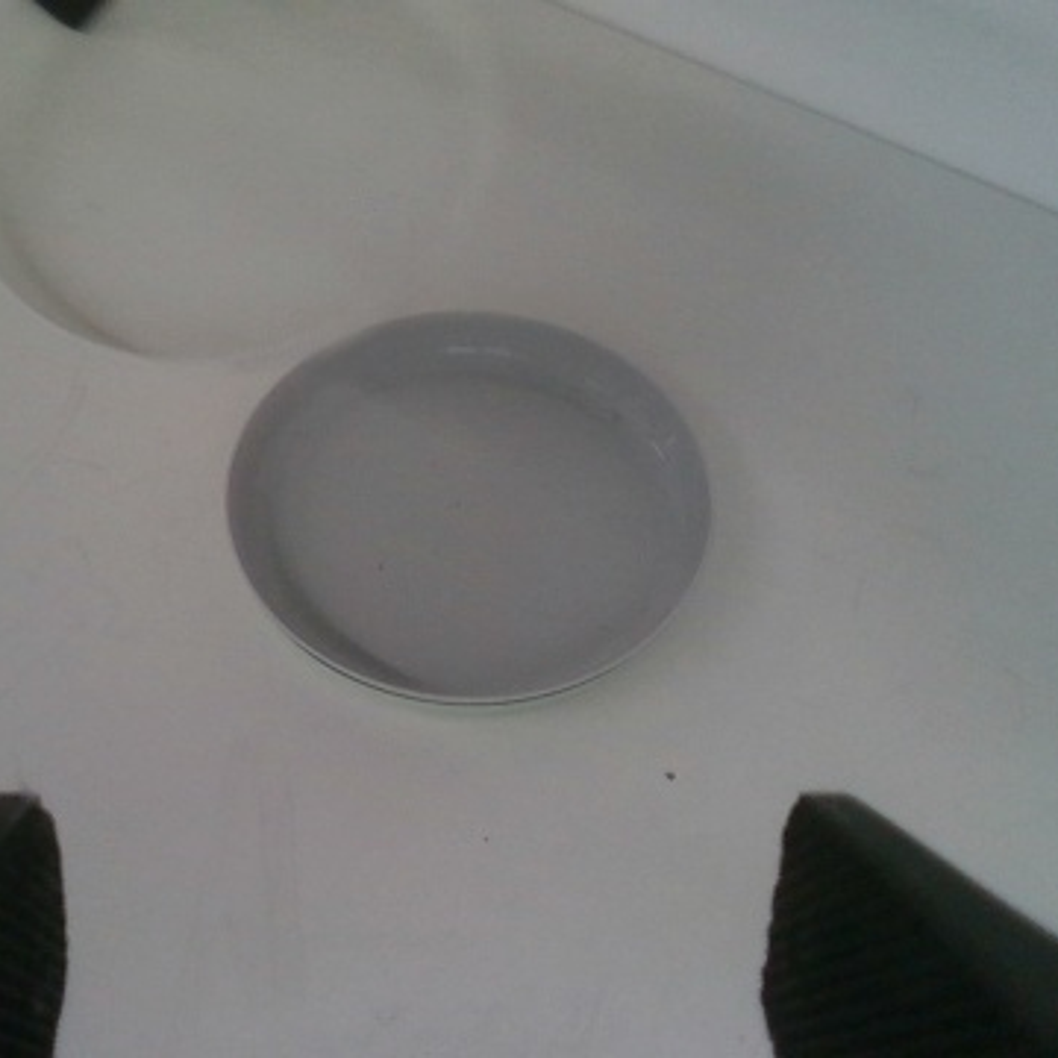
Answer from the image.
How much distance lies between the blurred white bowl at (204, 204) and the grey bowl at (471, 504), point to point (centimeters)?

20.7 cm

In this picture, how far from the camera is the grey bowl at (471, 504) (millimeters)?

521 mm

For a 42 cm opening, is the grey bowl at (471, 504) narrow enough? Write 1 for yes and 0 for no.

1

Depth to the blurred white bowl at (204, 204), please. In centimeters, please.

61.8 cm

